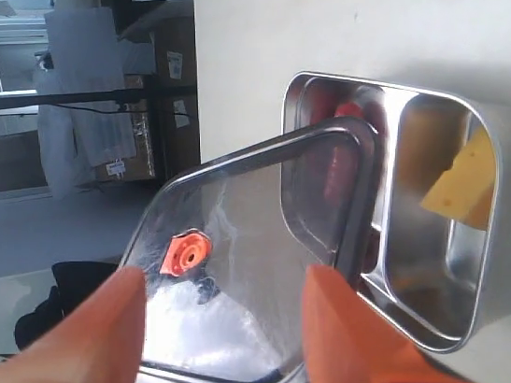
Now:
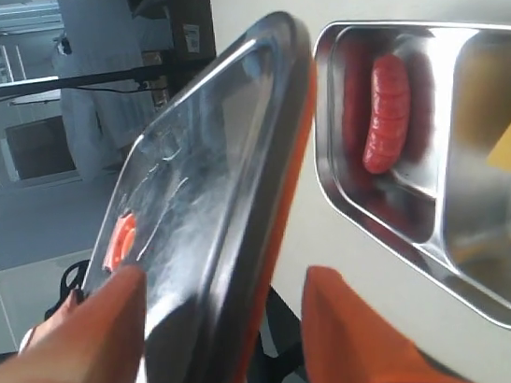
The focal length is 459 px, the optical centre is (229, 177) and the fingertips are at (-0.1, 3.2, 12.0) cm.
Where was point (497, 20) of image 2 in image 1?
[433, 86]
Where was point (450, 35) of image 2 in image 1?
[397, 94]
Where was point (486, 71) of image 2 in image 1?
[425, 127]
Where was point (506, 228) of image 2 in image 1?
[440, 263]
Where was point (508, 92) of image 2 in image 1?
[444, 145]
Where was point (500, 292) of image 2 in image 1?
[430, 320]
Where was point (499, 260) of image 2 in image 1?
[433, 291]
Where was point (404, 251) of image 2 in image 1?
[352, 280]
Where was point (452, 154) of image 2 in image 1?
[395, 195]
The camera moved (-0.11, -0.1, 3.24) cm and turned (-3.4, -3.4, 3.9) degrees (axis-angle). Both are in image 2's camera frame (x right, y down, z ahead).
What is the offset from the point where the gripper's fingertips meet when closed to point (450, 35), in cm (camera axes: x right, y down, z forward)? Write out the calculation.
In image 1: (397, 94)
Lens distortion: small
Without the rotation = (397, 94) rotated by (3.4, 3.4, -3.9) degrees = (424, 51)
Shift in x = 424 − 450 = -26 px
Pixels from centre = 424 − 229 = 195 px
Depth = (focal length × move right − pixels from centre × move ahead) / shift = (459 × (-0.11) − 195 × 3.24) / (-26) = (-50.49 − 631.8) / (-26) = -682.29 / (-26) = 26.2 cm
Right of the camera ≈ 12.5 cm
Down from the camera ≈ -8.0 cm
Offset = (right, down, depth) − fingertips = (12.5, -8.0, 26.2) − (-0.1, 3.2, 12.0) = (12.6, -11.2, 14.2) cm
Between the fingers? no
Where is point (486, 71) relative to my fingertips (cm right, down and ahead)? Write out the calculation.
In image 1: (425, 127)
Lens distortion: small
Without the rotation = (425, 127) rotated by (3.4, 3.4, -3.9) degrees = (455, 83)
Shift in x = 455 − 486 = -31 px
Pixels from centre = 455 − 229 = 226 px
Depth = (focal length × move right − pixels from centre × move ahead) / shift = (459 × (-0.11) − 226 × 3.24) / (-31) = (-50.49 − 732.24) / (-31) = -782.73 / (-31) = 25.2 cm
Right of the camera ≈ 13.9 cm
Down from the camera ≈ -5.8 cm
Offset = (right, down, depth) − fingertips = (13.9, -5.8, 25.2) − (-0.1, 3.2, 12.0) = (14.0, -9.0, 13.2) cm
Between the fingers? no
